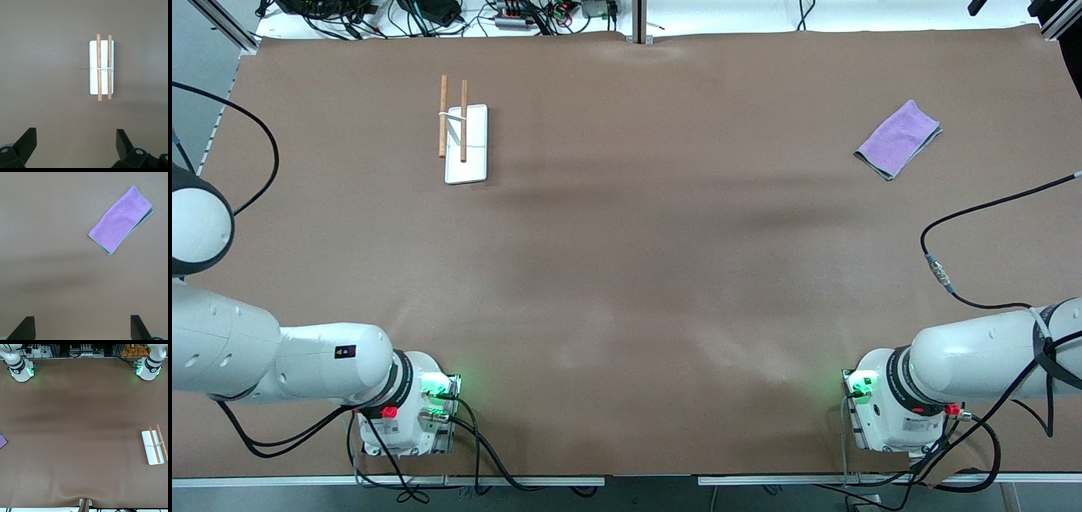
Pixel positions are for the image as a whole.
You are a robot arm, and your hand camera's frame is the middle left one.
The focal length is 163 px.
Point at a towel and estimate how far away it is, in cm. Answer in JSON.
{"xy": [121, 220], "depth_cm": 60.3}
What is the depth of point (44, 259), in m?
0.627
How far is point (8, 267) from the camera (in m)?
0.631
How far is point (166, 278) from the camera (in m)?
0.642
